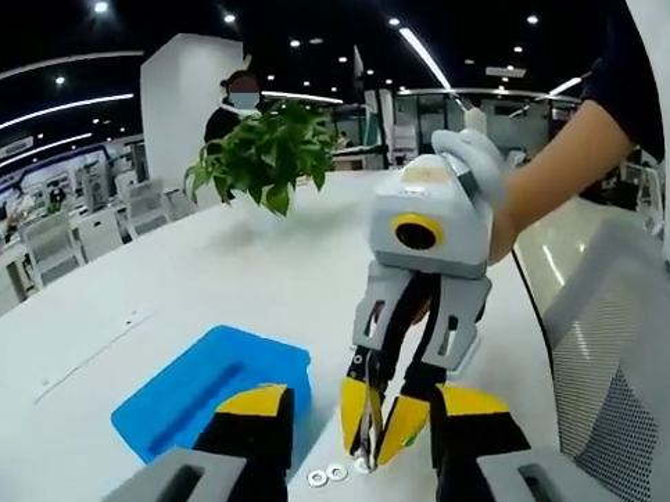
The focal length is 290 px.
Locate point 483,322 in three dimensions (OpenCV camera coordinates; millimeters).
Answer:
(185, 90, 325)

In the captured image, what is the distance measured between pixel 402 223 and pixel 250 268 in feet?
1.511

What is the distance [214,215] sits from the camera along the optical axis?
3.508 feet

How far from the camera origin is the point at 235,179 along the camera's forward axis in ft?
2.078

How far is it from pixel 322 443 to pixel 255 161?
22.83 inches

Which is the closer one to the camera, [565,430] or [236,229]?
[565,430]

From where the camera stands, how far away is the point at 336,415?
0.765 feet

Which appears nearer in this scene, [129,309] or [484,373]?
[484,373]

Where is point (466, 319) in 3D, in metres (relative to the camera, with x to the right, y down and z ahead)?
(0.077, 0.041, 0.157)

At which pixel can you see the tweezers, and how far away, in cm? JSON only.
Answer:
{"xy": [368, 443], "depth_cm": 14.1}

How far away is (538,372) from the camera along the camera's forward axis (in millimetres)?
228

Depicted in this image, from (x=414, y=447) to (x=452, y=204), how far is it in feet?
0.618

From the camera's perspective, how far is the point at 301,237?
70.5 cm

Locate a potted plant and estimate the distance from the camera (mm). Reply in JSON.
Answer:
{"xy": [268, 151], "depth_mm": 597}

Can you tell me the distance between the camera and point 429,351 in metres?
0.156

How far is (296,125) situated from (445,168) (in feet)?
1.989

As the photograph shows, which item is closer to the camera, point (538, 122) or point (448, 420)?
point (448, 420)

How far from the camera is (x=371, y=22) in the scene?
306.9 cm

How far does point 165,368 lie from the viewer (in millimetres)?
228
